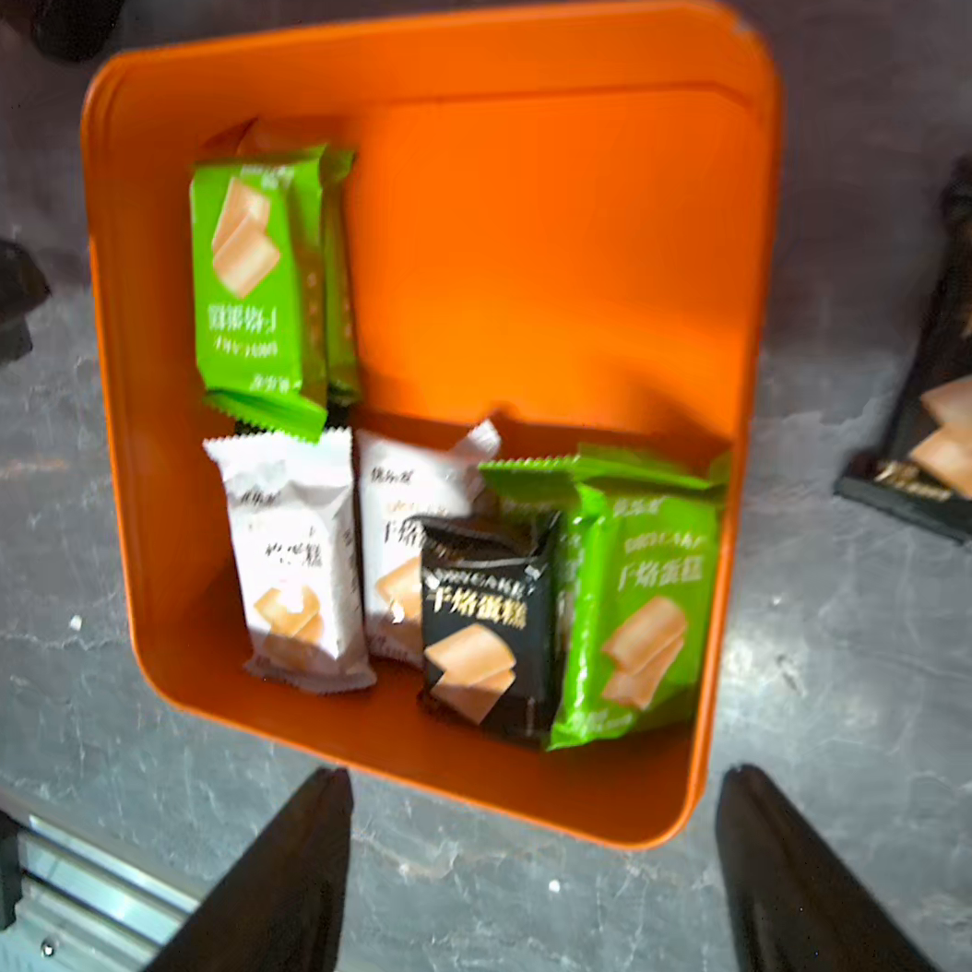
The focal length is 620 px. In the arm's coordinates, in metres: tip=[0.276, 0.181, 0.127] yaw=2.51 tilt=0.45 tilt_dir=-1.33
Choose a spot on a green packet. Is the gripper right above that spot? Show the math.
Green packet: pixel (639, 545)
Going straight down, the gripper lands at: (635, 599)
Gap right in the image: about 0.000 m
Gap up in the image: about 0.014 m
Image right, in the arm's axes = (cos(yaw), sin(yaw)) = (cos(2.51), sin(2.51)) = (-0.807, 0.590)
Image up, in the arm's axes = (-sin(yaw), cos(yaw)) = (-0.590, -0.807)
Move = gap right * image right + gap up * image up = 0.000 * (-0.807, 0.590) + 0.014 * (-0.590, -0.807) = (-0.008, -0.011) m
Goal = tip + move = (0.276, 0.181) + (-0.008, -0.011) = (0.268, 0.170) m
Length of the move = sqrt((-0.008)^2 + (-0.011)^2) = 0.014 m
Lined up (within 0.02 m)? 0.014 < 0.02, so yes
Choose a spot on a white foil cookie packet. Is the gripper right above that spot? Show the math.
White foil cookie packet: pixel (289, 480)
Going straight down, the gripper lands at: (635, 599)
Gap right in the image: about -0.120 m
Gap up in the image: about 0.020 m
Image right, in the arm's axes = (cos(yaw), sin(yaw)) = (cos(2.51), sin(2.51)) = (-0.807, 0.590)
Image up, in the arm's axes = (-sin(yaw), cos(yaw)) = (-0.590, -0.807)
Move = gap right * image right + gap up * image up = -0.120 * (-0.807, 0.590) + 0.020 * (-0.590, -0.807) = (0.085, -0.087) m
Goal = tip + move = (0.276, 0.181) + (0.085, -0.087) = (0.361, 0.094) m
Length of the move = sqrt(0.085^2 + (-0.087)^2) = 0.122 m
Lined up (within 0.02 m)? 0.122 >= 0.02, so no
